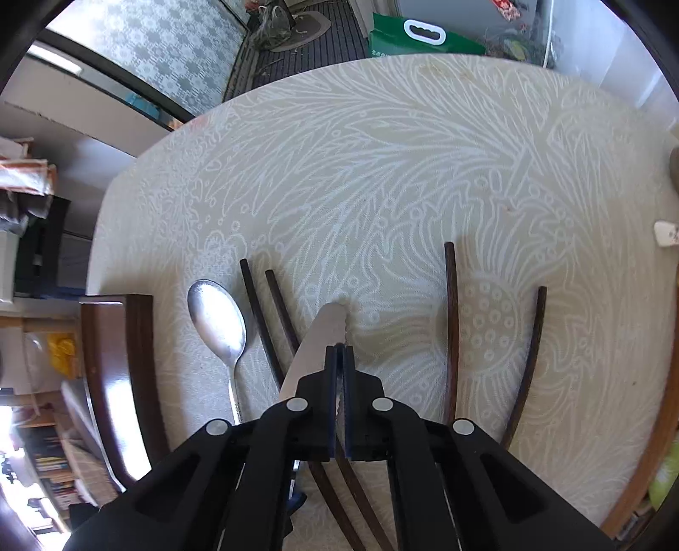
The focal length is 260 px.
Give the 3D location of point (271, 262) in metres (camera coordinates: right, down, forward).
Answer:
(-0.041, -0.014, 0.155)

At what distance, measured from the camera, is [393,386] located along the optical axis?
0.417 feet

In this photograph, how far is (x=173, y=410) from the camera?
0.179 m

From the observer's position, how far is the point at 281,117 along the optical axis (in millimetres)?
165

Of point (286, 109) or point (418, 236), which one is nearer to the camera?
point (418, 236)

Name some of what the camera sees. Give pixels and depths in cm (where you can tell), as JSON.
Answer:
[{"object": "round table", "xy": [382, 169], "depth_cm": 13.8}, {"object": "green bag", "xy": [424, 40]}, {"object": "steel spoon", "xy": [218, 321], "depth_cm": 14.9}, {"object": "knife", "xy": [316, 352], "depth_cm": 12.3}]

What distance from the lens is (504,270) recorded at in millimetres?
114

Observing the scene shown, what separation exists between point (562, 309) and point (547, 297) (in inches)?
0.48

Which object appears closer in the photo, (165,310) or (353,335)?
(353,335)

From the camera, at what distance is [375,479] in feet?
0.407

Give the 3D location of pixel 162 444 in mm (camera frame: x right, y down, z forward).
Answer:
(-170, 154, 174)

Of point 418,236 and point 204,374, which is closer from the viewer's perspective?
point 418,236

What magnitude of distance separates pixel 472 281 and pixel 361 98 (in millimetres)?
141

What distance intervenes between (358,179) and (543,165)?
11.7 centimetres

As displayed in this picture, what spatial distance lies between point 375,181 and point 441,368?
108 millimetres

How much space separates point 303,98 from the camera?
162mm

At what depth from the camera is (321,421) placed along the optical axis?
0.074 meters

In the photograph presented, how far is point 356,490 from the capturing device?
124 mm
